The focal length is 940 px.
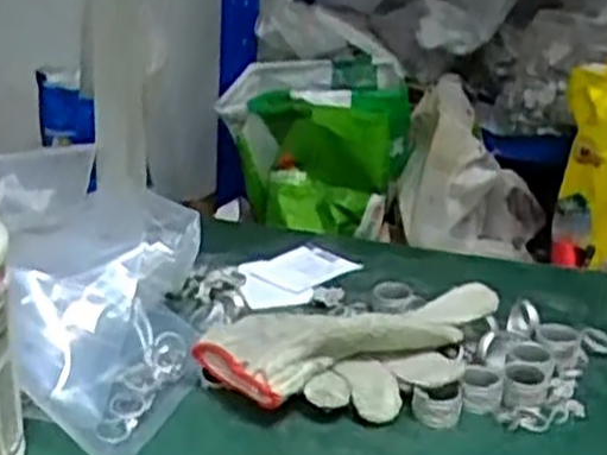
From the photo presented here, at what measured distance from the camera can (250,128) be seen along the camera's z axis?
1754 mm

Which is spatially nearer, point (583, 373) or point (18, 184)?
point (583, 373)

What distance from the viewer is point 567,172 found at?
159.8 centimetres

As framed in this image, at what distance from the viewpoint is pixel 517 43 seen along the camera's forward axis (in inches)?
67.11

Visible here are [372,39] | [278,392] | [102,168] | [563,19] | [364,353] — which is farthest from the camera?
[372,39]

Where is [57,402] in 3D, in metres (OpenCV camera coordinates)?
(-0.141, 0.100, 0.532)

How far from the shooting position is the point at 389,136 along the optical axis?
1668 millimetres

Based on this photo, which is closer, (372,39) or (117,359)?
(117,359)

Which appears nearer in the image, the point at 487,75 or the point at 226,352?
the point at 226,352

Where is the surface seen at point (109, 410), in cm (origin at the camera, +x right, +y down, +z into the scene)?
(-11.2, 10.6, 53.7)

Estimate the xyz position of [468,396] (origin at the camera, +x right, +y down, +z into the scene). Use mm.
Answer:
(95, 97, 554)

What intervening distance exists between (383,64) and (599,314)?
120.4 centimetres

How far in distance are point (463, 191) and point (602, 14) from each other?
1.194 ft

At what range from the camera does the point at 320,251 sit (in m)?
0.766

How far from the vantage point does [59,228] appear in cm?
62.5

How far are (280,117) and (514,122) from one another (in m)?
0.420

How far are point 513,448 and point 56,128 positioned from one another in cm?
172.6

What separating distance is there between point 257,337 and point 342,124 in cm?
106.4

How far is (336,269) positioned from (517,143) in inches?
44.26

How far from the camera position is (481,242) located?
1763 millimetres

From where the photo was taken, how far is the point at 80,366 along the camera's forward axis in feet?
1.823

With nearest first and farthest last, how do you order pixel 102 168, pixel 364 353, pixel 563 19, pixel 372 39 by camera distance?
pixel 364 353, pixel 102 168, pixel 563 19, pixel 372 39

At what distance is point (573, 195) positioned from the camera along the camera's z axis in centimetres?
165.9
